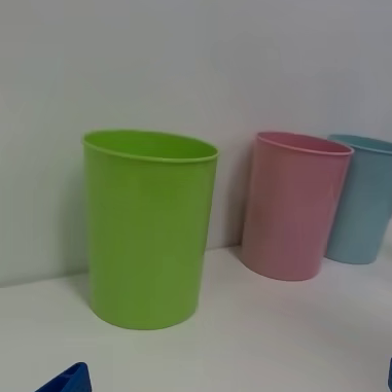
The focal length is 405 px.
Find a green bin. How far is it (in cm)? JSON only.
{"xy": [150, 230], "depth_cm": 44.4}
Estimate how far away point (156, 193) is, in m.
0.42
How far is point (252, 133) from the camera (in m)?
0.68
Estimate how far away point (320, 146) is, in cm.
69.5
